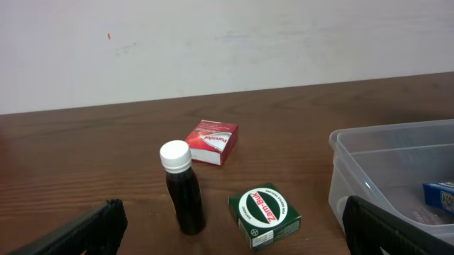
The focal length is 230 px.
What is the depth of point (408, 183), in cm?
30.5
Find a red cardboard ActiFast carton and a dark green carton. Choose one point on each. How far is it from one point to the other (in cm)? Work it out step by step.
Red cardboard ActiFast carton: pixel (211, 139), depth ≈ 37.5 cm
Dark green carton: pixel (267, 218), depth ≈ 25.0 cm
Gap across the image ≈ 10.6 cm
Depth gap = 37.5 − 25.0 = 12.5 cm
Distance = √(gap across the image² + depth gap²) = √(10.6² + 12.5²) = 16.4 cm
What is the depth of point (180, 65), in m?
0.57
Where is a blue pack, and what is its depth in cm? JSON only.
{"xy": [438, 191], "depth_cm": 25.9}
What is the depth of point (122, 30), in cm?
51.6
